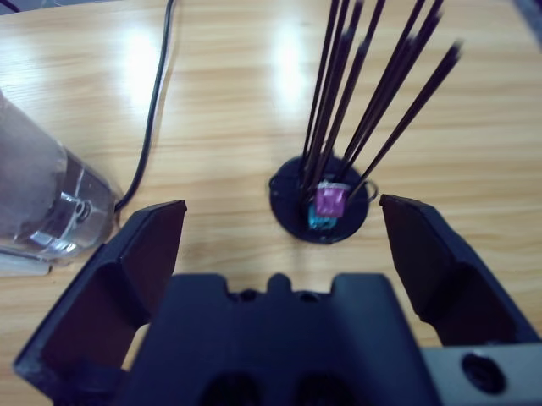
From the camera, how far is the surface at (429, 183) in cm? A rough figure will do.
30 centimetres

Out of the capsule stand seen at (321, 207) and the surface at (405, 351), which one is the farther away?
The capsule stand seen at (321, 207)

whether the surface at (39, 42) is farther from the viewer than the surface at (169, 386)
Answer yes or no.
Yes

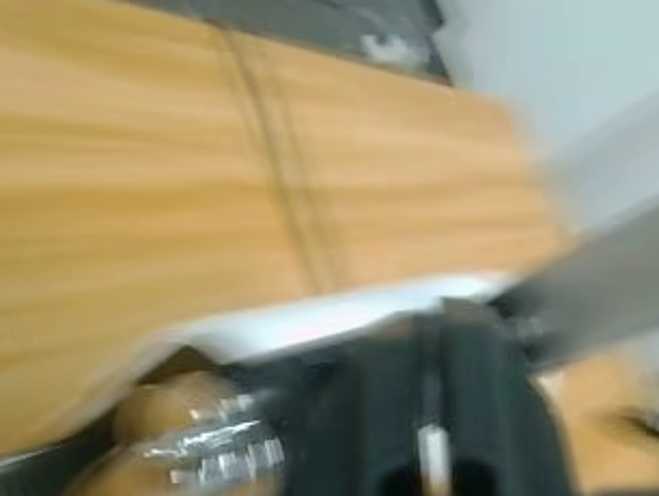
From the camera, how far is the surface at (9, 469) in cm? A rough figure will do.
33 centimetres

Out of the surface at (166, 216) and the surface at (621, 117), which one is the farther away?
The surface at (621, 117)

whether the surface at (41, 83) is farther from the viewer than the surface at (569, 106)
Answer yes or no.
No

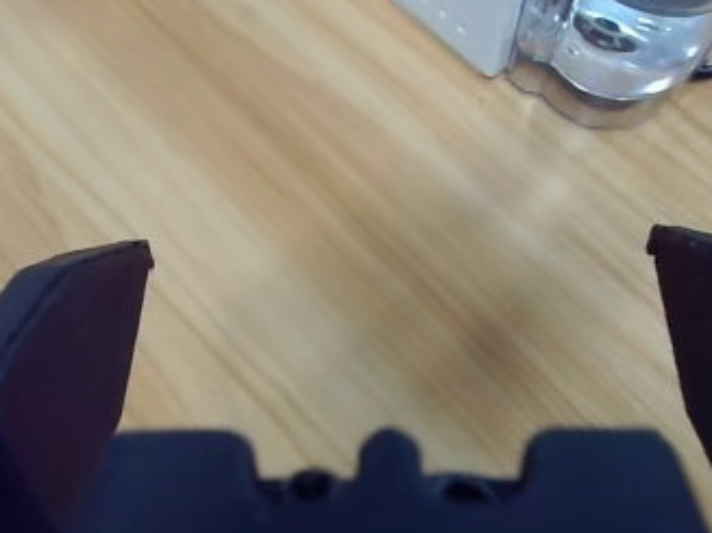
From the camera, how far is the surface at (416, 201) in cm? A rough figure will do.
29 centimetres

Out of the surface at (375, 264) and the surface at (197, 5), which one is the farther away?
The surface at (197, 5)

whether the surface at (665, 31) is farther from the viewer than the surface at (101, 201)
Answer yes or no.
No

